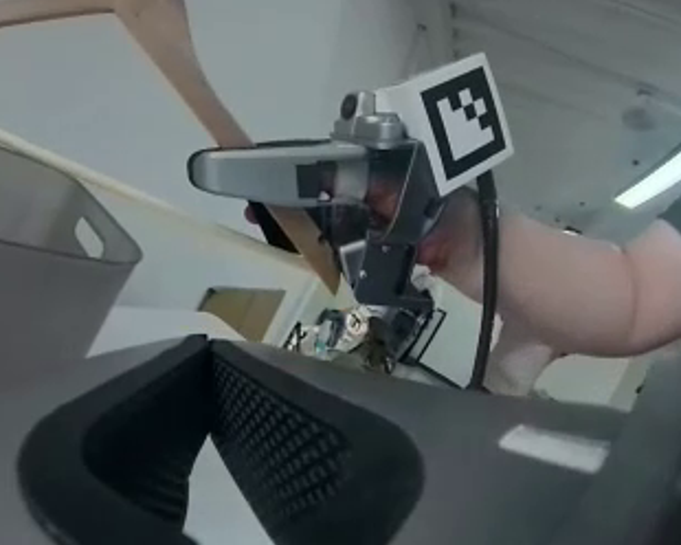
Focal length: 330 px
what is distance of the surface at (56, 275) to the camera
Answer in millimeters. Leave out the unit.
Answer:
168
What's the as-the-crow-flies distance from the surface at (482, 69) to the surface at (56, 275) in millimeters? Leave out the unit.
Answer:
298
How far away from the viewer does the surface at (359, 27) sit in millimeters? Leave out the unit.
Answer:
1189
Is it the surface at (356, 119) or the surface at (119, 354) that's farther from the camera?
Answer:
surface at (356, 119)
